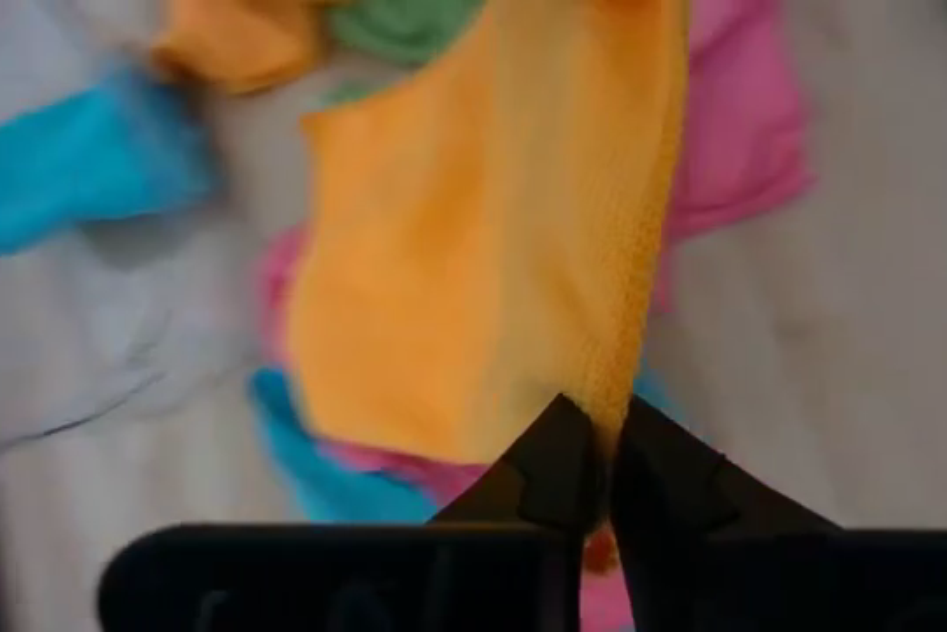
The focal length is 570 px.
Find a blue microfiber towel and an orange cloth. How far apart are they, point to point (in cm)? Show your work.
Blue microfiber towel: pixel (99, 157), depth ≈ 36.1 cm
Orange cloth: pixel (242, 44), depth ≈ 35.7 cm
Difference across the image ≈ 11.8 cm
Depth difference = 36.1 - 35.7 = 0.4 cm
Straight-line distance = √(difference across the image² + depth difference²) = √(11.8² + 0.4²) = 11.8 cm
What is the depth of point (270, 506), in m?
0.36
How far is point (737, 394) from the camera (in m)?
0.31
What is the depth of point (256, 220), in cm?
37.6
